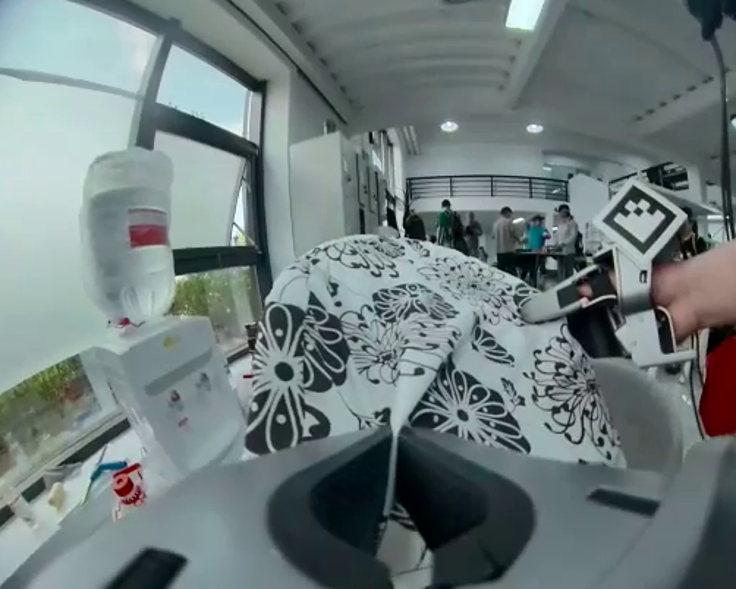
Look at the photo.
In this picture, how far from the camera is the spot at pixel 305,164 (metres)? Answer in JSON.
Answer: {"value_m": 1.444}
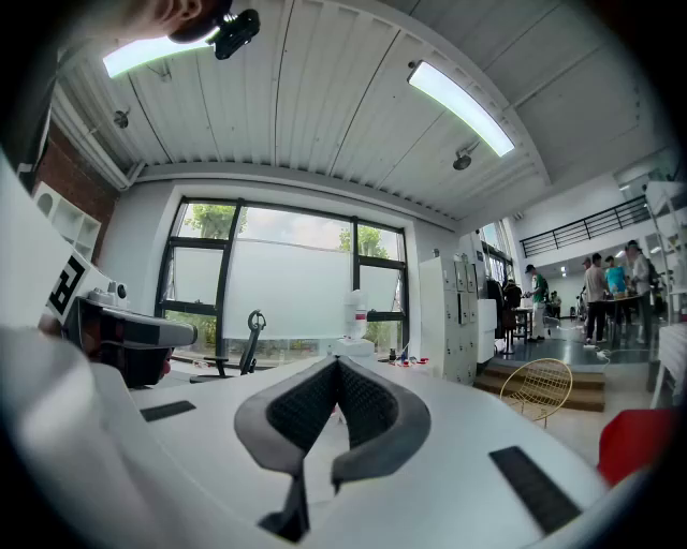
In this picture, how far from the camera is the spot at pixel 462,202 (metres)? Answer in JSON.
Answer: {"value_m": 2.151}
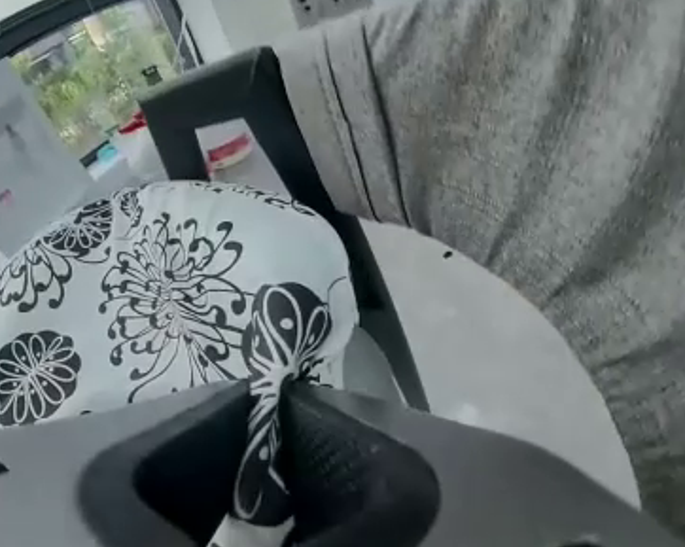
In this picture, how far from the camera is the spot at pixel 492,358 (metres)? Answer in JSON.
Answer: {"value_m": 0.633}
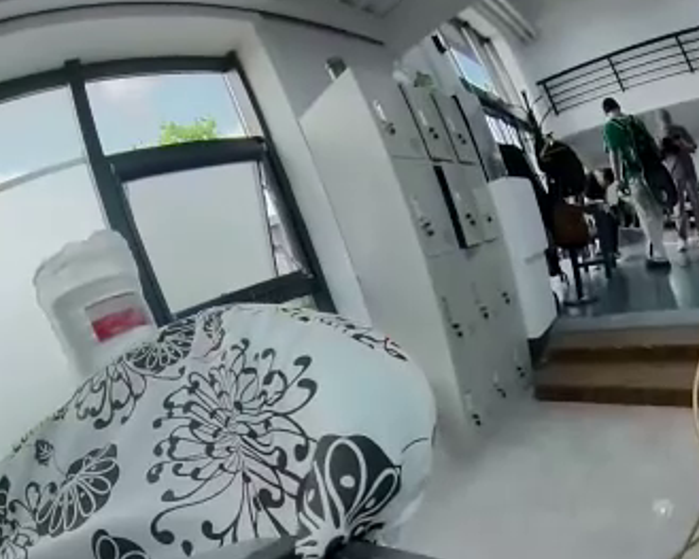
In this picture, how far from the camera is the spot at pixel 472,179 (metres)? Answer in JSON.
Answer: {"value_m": 1.758}
